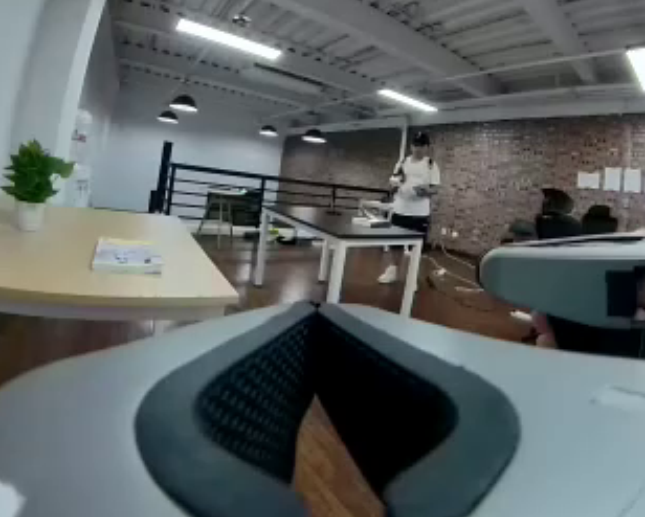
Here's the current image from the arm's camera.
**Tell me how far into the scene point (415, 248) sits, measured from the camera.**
Around 231.9 cm.

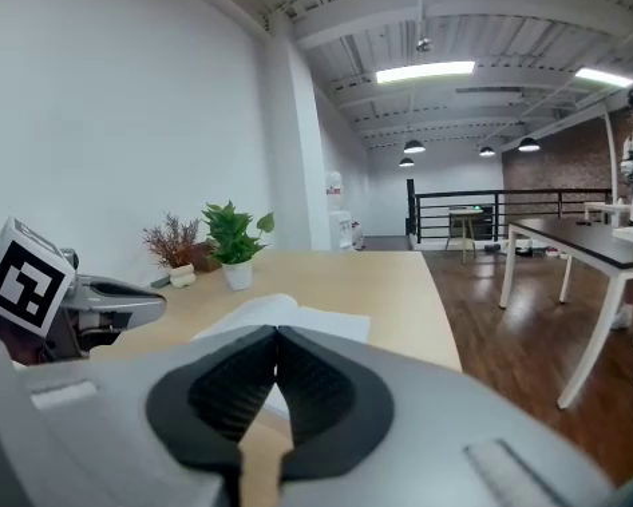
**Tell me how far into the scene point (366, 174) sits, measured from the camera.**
Around 555.3 cm.

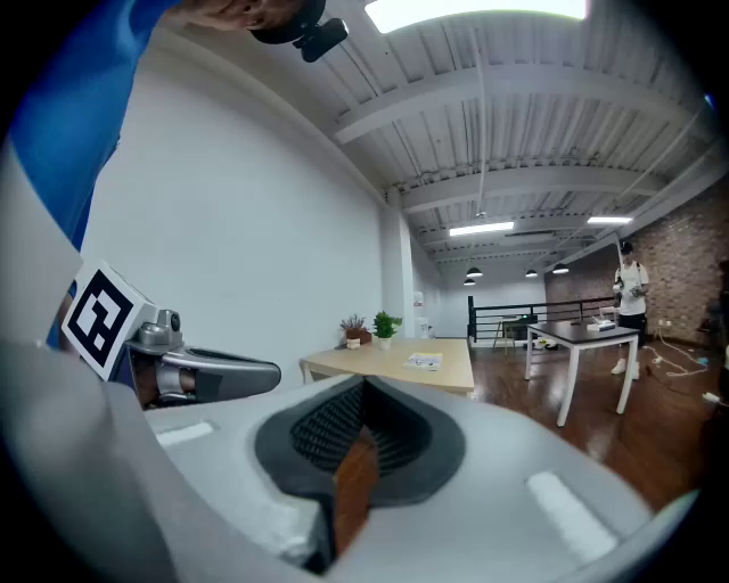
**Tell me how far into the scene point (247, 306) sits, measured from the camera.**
Around 82.1 cm.

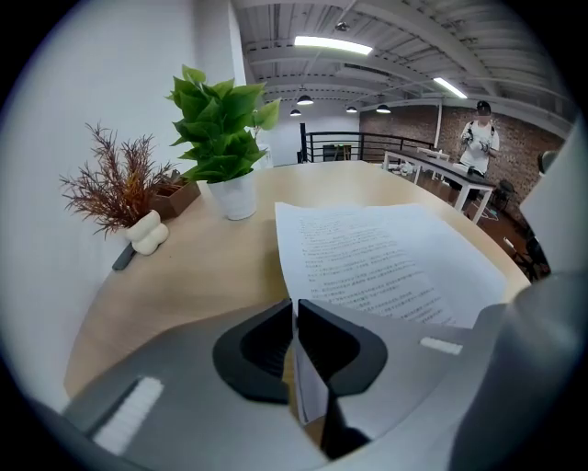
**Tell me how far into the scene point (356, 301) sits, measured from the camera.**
Around 13.5 cm.

